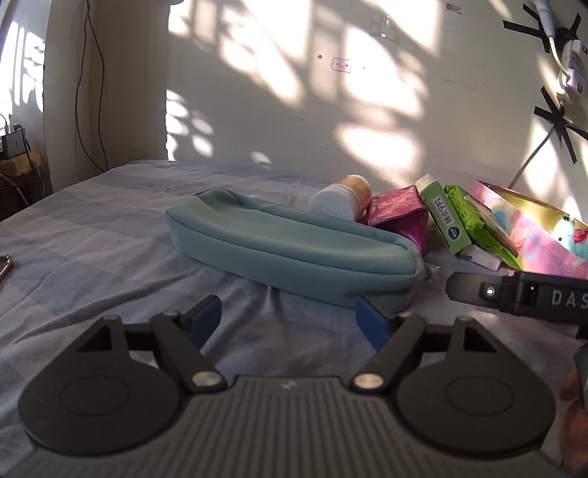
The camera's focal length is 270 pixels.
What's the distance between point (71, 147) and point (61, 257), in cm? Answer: approximately 44.0 cm
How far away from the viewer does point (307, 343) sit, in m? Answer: approximately 0.158 m
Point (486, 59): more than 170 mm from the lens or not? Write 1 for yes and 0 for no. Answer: 1
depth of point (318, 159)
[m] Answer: approximately 0.479 m
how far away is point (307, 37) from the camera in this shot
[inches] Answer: approximately 14.8 in
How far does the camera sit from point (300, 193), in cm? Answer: approximately 39.7 cm
